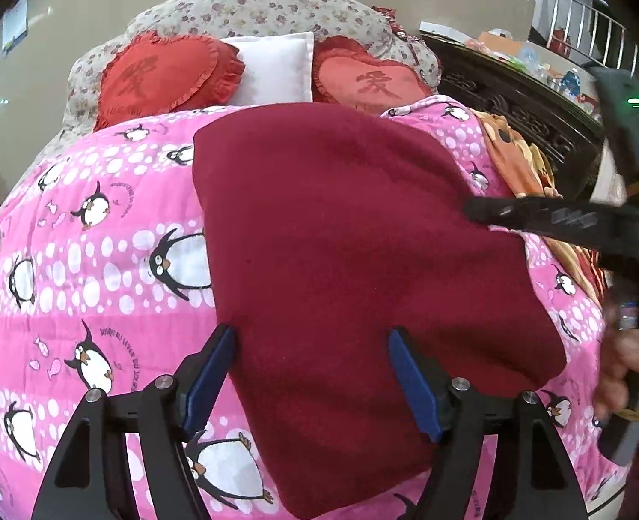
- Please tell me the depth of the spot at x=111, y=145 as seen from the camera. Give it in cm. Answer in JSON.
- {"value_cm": 21.3}
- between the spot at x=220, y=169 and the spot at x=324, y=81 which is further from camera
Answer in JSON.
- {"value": "spot at x=324, y=81"}
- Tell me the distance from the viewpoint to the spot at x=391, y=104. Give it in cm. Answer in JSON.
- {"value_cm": 62.5}
